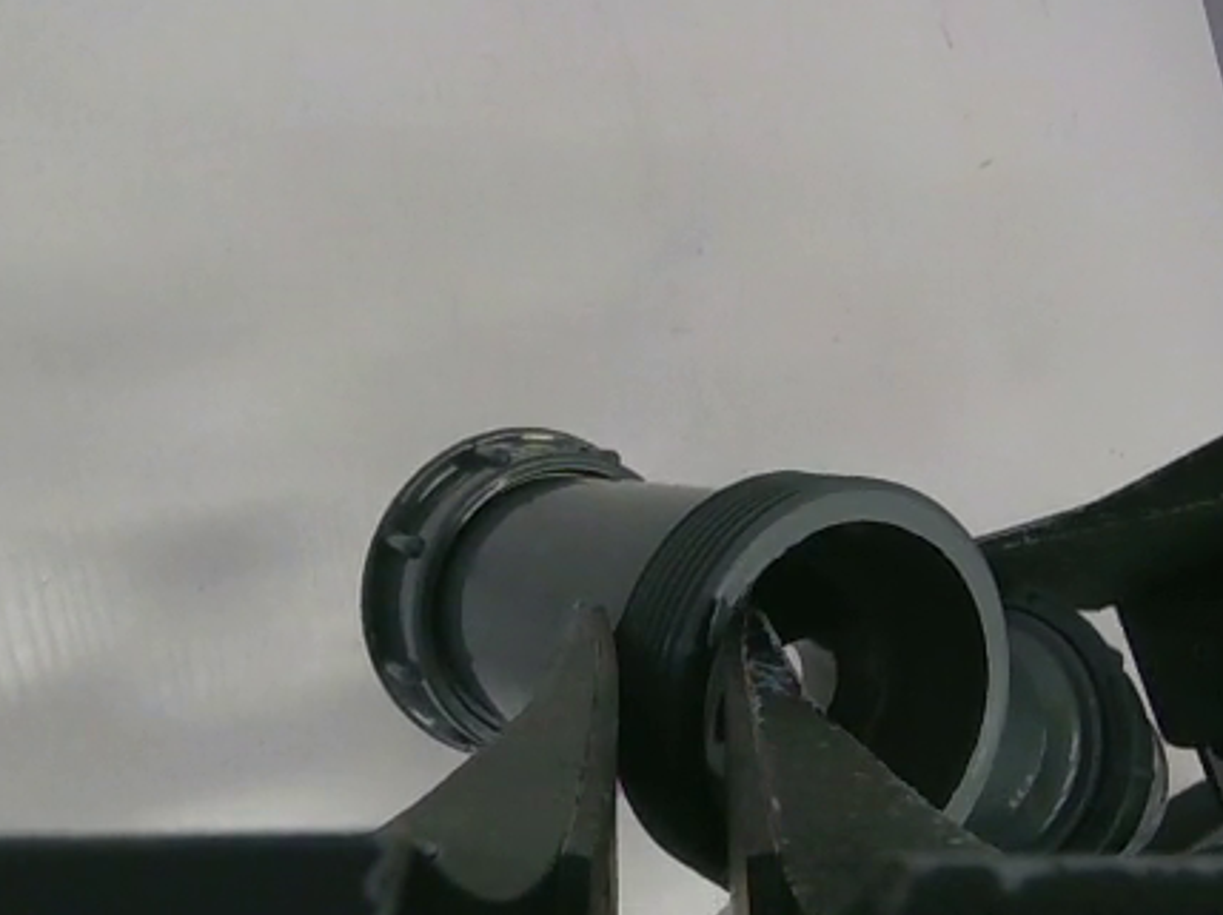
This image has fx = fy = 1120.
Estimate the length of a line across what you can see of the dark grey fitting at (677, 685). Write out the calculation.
Actual size ≈ 4.5 cm
Edges: (655, 835), (707, 488)
Size in the image = √((707 − 655)² + (835 − 488)²) = 351 px
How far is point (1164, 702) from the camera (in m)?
0.274
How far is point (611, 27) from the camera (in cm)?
44.6
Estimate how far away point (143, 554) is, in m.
0.315
